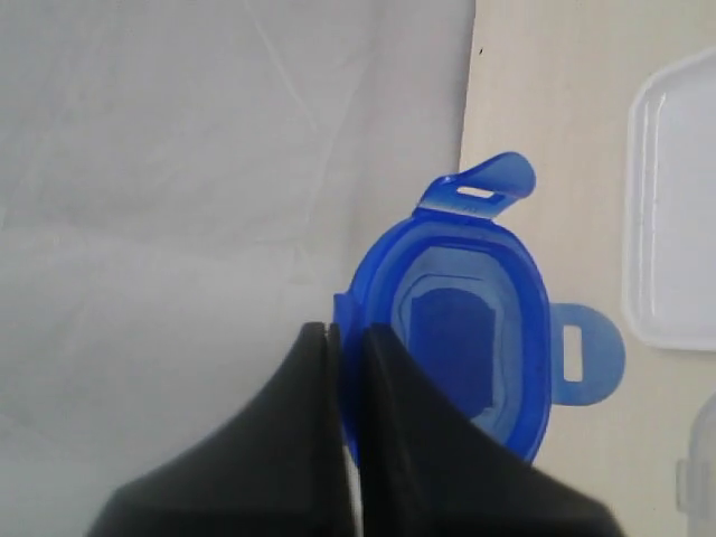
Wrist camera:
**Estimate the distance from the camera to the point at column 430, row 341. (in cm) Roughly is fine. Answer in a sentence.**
Relative to the camera, the point at column 430, row 341 sits at a depth of 16 cm.

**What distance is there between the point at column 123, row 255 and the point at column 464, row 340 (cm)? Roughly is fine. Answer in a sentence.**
Taking depth into account, the point at column 123, row 255 and the point at column 464, row 340 are 42 cm apart.

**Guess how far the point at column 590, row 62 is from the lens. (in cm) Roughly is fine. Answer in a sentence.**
The point at column 590, row 62 appears at a camera distance of 47 cm.

